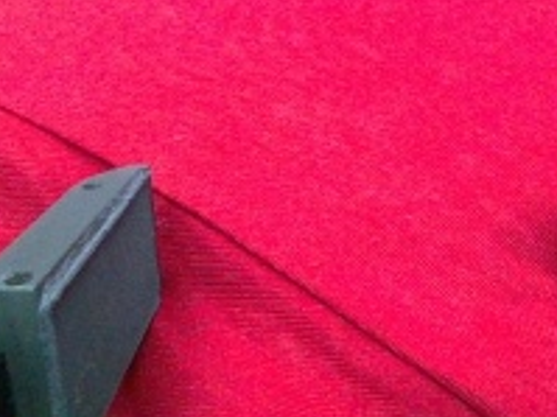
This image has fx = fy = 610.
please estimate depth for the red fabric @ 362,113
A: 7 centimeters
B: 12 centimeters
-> B
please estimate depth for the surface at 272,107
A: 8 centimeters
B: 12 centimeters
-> B
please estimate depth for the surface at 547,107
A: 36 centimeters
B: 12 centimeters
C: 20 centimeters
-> B
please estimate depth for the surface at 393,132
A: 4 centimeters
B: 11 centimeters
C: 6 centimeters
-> B
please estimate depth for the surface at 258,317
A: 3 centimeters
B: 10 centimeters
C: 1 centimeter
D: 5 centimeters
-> B
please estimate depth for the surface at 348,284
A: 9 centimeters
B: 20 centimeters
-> A
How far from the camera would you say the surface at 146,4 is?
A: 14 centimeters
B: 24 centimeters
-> A
